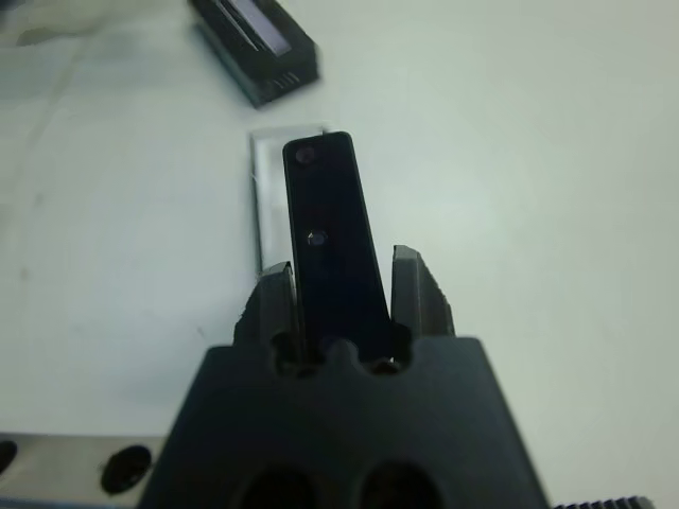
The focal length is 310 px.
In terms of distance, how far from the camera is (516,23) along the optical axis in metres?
0.269

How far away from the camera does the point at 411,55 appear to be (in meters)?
0.251

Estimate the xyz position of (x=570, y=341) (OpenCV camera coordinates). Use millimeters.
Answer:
(124, 39, 177)

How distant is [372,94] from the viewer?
0.235 m

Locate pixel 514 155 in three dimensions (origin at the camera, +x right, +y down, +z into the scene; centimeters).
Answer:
(11.4, -8.2, 22.0)

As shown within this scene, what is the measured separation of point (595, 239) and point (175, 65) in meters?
0.323

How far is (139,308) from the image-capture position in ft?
0.570

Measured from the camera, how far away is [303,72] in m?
0.228

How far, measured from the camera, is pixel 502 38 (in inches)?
10.28

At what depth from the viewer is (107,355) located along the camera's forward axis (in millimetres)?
165

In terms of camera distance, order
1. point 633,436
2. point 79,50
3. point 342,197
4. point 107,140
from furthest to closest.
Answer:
point 79,50, point 107,140, point 633,436, point 342,197

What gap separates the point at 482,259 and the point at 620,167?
0.132 m

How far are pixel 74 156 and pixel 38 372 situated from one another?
14.0 centimetres

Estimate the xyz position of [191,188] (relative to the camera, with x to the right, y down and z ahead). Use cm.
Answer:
(-10.1, -5.3, 20.0)

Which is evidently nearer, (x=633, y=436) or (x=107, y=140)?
(x=633, y=436)

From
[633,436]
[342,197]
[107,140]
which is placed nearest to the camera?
[342,197]

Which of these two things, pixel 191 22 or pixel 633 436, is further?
pixel 191 22

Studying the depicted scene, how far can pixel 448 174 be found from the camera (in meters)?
0.213

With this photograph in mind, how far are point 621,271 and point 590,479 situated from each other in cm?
12.1

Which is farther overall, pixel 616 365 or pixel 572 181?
pixel 572 181

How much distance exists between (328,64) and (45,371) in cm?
27.1

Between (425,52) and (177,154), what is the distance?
206mm

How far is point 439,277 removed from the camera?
0.614ft
